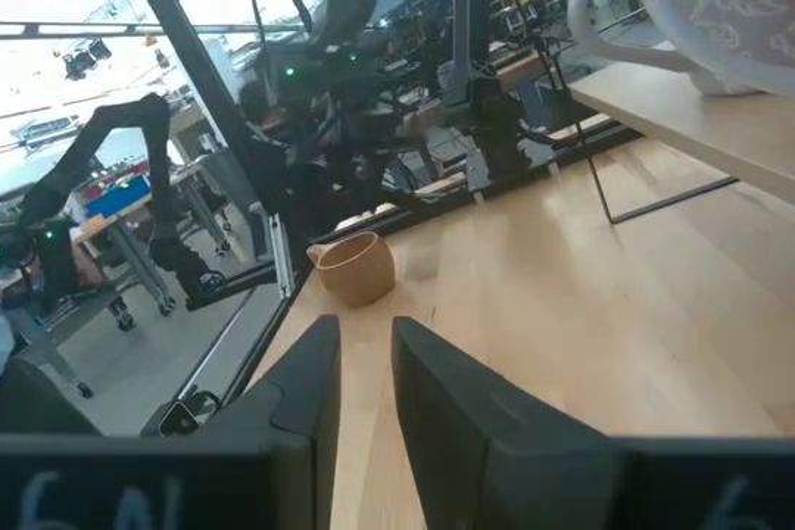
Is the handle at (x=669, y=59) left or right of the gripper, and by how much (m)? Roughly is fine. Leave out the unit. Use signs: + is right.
0.17
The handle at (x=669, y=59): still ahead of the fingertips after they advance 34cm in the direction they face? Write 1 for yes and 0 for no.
0
